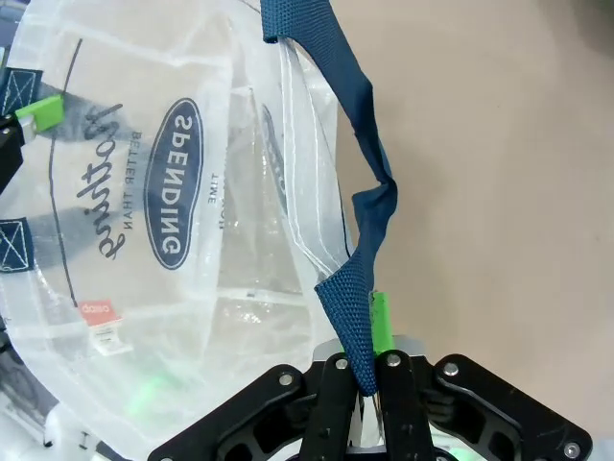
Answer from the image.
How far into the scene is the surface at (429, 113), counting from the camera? Maybe 12.8in.
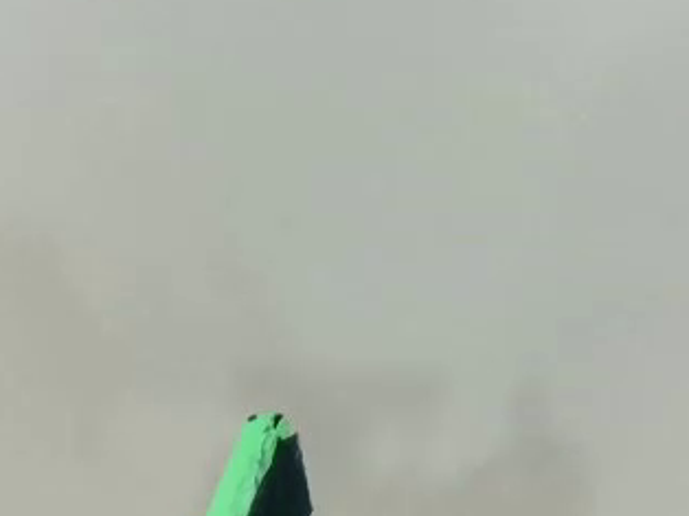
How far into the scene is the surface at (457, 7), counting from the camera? Maybe 14.8in.
